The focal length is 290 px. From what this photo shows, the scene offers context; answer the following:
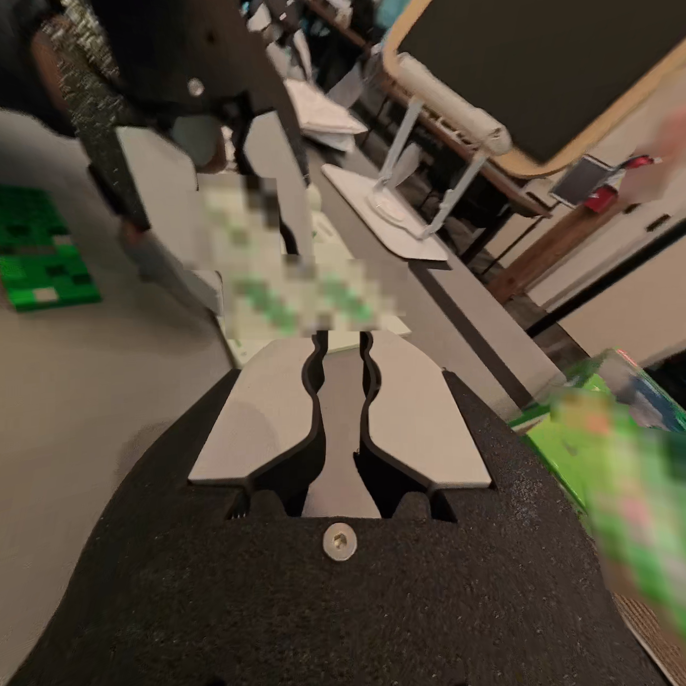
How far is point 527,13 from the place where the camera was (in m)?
0.320

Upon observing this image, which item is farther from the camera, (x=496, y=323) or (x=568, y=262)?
(x=568, y=262)

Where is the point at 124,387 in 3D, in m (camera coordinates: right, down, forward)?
(-0.105, 0.022, 0.139)

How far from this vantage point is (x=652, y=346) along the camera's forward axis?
2690mm

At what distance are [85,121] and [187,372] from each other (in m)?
0.115

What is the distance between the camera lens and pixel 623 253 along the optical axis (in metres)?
2.691

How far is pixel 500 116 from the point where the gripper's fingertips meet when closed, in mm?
360

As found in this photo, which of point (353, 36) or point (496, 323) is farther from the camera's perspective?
point (353, 36)

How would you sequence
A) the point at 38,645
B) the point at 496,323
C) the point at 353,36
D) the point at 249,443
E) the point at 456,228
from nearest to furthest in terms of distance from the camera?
the point at 38,645
the point at 249,443
the point at 496,323
the point at 353,36
the point at 456,228

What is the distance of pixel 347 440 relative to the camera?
182mm

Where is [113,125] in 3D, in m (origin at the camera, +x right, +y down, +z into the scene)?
(-0.096, -0.090, 0.120)

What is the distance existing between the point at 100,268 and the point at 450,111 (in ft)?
1.349

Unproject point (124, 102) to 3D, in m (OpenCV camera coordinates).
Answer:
(-0.091, -0.101, 0.120)

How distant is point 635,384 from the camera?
0.299m

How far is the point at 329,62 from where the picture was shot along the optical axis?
2783 millimetres

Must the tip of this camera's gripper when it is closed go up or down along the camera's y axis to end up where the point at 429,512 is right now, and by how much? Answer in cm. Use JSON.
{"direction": "down", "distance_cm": 4.3}

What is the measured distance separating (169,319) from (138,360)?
0.033 metres

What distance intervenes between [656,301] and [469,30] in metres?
3.538

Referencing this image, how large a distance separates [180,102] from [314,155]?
42.1cm

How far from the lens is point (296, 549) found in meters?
0.048

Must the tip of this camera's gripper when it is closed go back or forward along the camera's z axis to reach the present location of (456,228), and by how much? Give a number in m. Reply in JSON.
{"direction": "forward", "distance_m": 3.408}

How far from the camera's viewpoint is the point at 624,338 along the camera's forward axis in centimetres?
282.0

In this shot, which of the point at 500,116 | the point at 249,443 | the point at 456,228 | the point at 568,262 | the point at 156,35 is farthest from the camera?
the point at 456,228

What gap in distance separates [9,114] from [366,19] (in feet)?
12.350

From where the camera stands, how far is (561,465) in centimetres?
17.8

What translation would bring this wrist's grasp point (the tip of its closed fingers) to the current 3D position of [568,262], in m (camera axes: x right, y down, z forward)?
(2.349, -0.832, 2.849)
